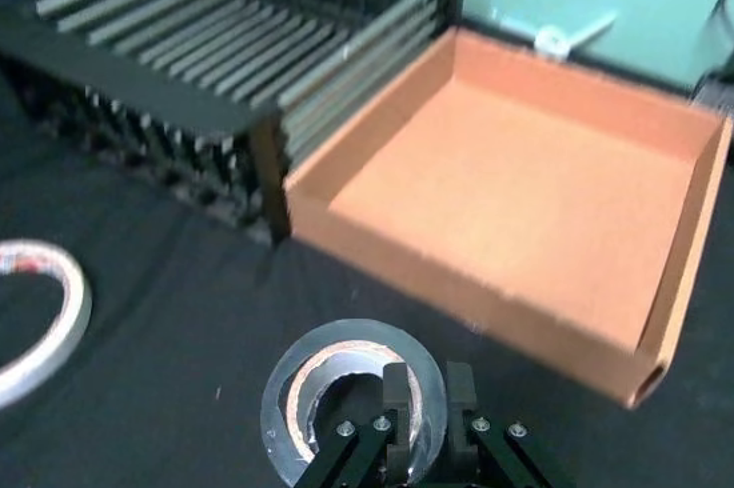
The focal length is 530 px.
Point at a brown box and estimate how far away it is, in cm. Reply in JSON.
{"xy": [531, 195], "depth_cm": 33.0}
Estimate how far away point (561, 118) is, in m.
0.387
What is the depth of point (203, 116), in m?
0.236
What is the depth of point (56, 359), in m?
0.240
